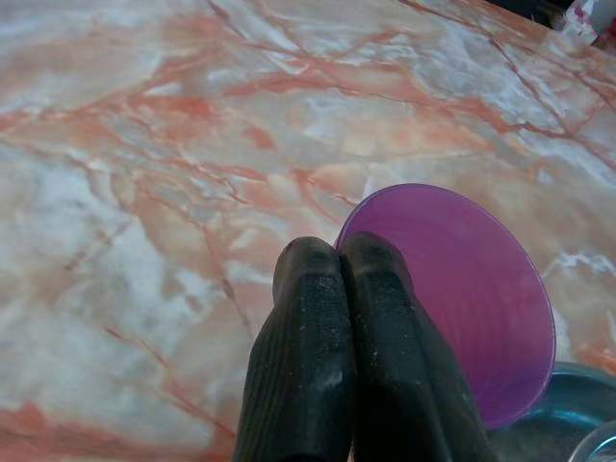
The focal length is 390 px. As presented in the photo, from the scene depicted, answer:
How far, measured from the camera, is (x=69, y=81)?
0.281 meters

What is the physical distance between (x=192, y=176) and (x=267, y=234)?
65 millimetres

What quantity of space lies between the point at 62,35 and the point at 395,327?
0.366 metres

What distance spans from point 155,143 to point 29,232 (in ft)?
0.315

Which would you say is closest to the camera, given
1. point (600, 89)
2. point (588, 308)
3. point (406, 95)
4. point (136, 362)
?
point (136, 362)

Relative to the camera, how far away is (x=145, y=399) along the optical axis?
0.176m

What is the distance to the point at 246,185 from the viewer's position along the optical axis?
0.267m

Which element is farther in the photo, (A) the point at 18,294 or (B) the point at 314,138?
(B) the point at 314,138

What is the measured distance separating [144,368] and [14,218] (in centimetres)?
11.1

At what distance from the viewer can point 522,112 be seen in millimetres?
448

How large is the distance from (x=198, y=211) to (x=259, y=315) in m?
0.078

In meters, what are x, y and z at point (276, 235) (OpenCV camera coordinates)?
(-0.021, 0.004, 0.249)

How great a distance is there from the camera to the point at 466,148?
0.368 metres

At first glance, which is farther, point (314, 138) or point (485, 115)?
point (485, 115)

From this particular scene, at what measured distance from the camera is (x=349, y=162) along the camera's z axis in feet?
1.019

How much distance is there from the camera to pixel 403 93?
0.396m

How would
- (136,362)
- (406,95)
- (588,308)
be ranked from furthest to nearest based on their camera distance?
(406,95) > (588,308) > (136,362)

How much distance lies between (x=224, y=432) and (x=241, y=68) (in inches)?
11.49

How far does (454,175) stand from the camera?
13.32 inches

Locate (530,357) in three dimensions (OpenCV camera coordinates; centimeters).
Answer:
(7.1, 4.2, 12.4)

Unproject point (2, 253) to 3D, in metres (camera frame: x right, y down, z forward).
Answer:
(-0.157, 0.013, 0.197)

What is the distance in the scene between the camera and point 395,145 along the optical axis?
34.0 centimetres

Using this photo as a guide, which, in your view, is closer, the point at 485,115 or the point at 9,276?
the point at 9,276
